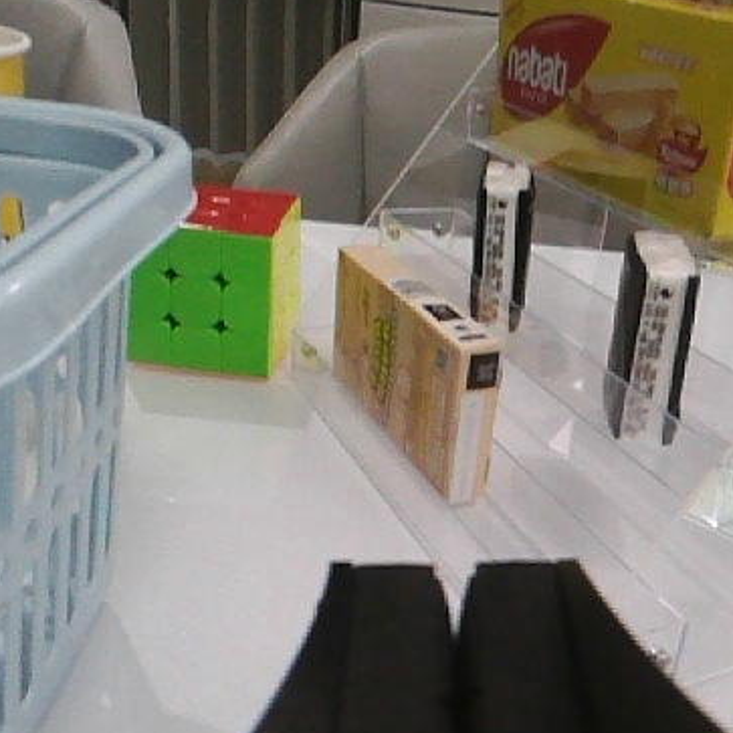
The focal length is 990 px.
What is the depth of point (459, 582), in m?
0.438
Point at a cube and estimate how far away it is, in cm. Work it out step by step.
Pixel: (217, 291)
Opposite edges: (207, 371), (228, 188)
Span in pixels = √((228 − 207)² + (371 − 188)²) = 184 px
Real span ≈ 11.6 cm
Depth = focal length × real span ÷ span in pixels = 990 × 11.6 ÷ 184 = 62.4 cm
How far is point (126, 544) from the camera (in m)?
0.444
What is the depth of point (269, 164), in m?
0.993
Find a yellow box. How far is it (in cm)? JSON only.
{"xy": [661, 99], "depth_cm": 44.8}
